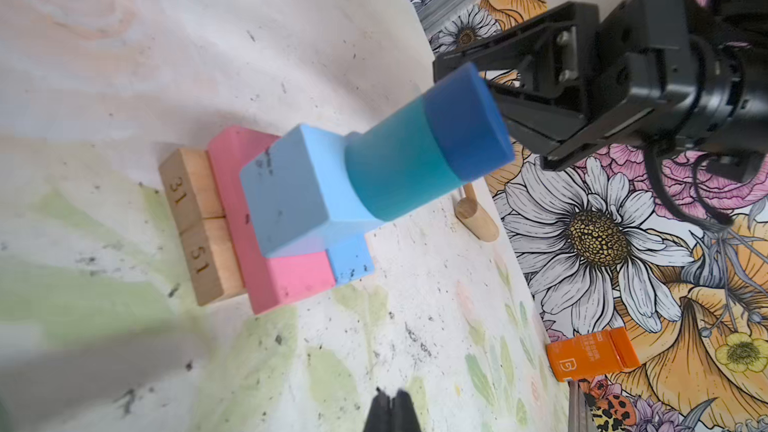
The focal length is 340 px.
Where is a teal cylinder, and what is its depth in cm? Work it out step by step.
Pixel: (400, 170)
Edges: (352, 185), (437, 143)
Size in the image = sqrt((437 - 352)**2 + (185 - 143)**2) = 95 px
Real size ~ 3.0 cm
Distance from the camera = focal length * real size / size in the image = 340 * 3.0 / 95 = 10.7 cm
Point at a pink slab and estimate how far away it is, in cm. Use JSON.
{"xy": [284, 280], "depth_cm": 11.2}
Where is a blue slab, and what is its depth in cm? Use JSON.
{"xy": [467, 123], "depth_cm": 9.1}
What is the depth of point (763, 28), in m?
0.179
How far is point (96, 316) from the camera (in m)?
0.093
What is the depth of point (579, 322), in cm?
63.9
